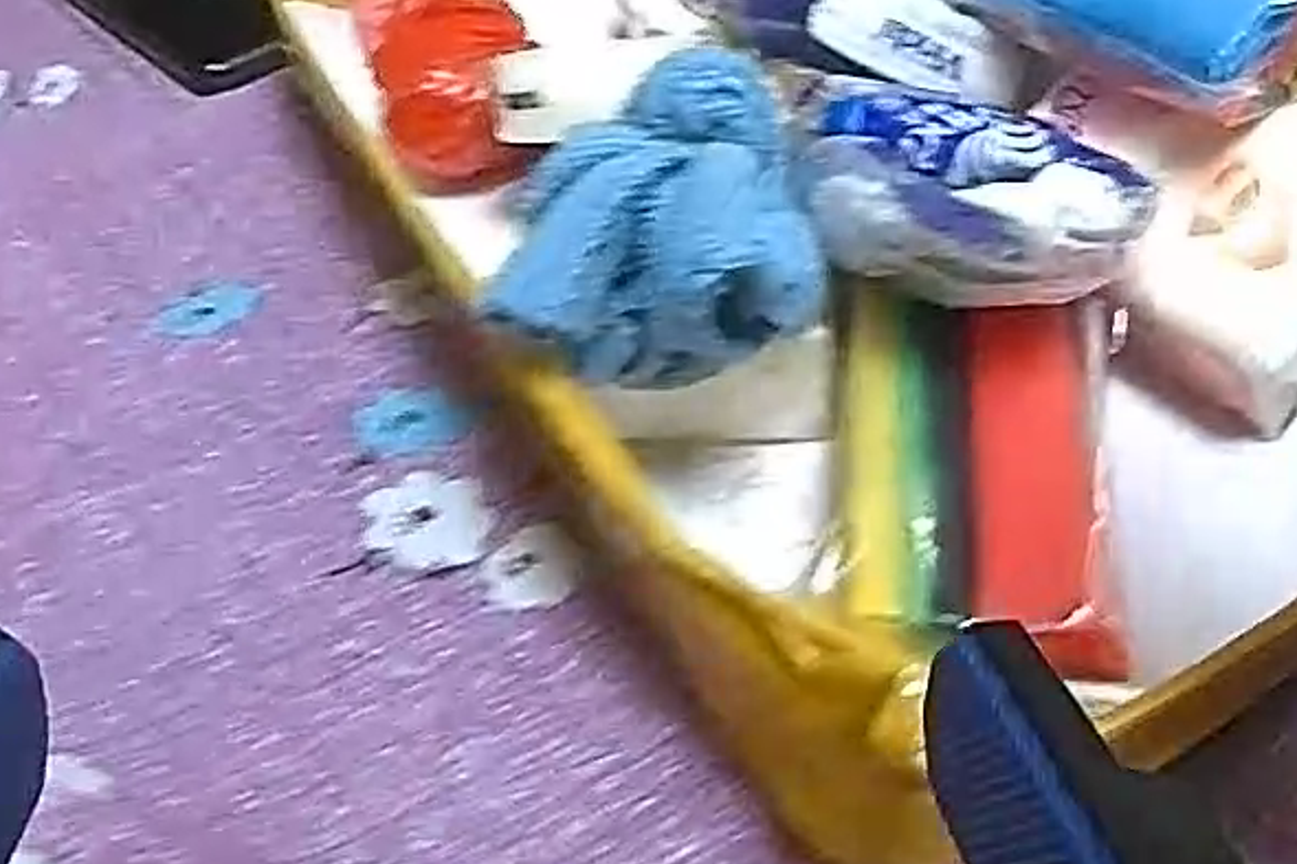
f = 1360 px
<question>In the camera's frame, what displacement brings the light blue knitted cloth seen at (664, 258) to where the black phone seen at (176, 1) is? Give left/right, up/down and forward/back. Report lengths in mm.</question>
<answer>138 millimeters to the left; 98 millimeters up; 282 millimeters forward.</answer>
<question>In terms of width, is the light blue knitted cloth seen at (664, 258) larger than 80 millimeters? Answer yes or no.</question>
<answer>No.</answer>
